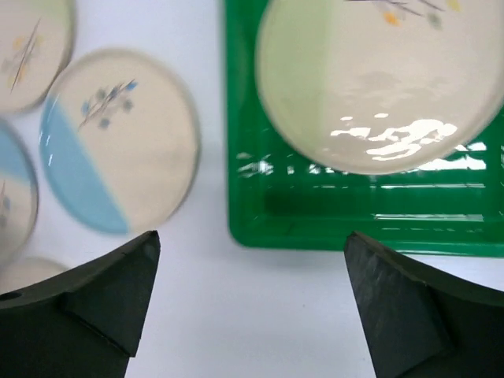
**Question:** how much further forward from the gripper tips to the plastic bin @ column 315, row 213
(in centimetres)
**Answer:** Looks like 9.9 cm.

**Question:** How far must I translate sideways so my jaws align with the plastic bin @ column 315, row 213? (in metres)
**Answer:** Maybe 0.059 m right.

